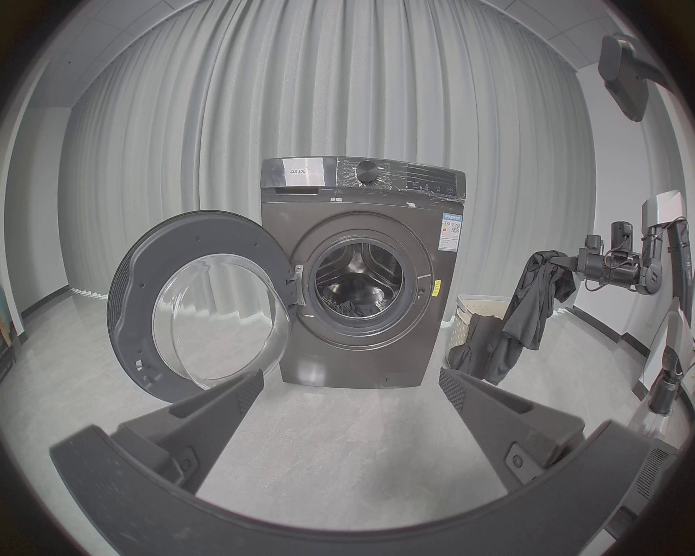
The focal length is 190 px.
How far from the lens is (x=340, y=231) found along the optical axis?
53.7 cm

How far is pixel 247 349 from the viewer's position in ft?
1.457

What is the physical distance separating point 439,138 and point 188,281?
1297 mm

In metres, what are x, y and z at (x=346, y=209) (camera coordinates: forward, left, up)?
(0.505, -0.001, 0.187)

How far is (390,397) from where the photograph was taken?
0.705 m

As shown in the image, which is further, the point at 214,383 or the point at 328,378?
the point at 328,378

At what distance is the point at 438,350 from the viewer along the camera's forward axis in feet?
3.230

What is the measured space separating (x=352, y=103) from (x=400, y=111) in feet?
0.924

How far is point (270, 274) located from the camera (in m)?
0.462

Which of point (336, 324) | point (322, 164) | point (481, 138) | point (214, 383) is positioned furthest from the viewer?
point (481, 138)

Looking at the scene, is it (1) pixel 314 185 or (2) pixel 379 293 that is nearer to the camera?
(1) pixel 314 185

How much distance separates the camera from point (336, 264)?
2.835ft

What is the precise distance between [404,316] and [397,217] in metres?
0.328

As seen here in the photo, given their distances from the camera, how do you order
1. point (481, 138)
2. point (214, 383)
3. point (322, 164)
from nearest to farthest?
point (214, 383) < point (322, 164) < point (481, 138)

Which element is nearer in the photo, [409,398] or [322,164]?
[322,164]

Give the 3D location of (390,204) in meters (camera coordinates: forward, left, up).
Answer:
(0.495, -0.122, 0.203)

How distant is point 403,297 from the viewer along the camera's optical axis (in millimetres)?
598

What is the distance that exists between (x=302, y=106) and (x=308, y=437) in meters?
1.541

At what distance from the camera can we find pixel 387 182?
0.472 meters

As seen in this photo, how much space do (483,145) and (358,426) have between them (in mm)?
1631

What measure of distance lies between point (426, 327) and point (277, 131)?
1.253 meters

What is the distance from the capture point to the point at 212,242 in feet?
1.057

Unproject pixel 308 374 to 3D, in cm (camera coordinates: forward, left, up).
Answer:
(71.0, 15.4, -40.0)
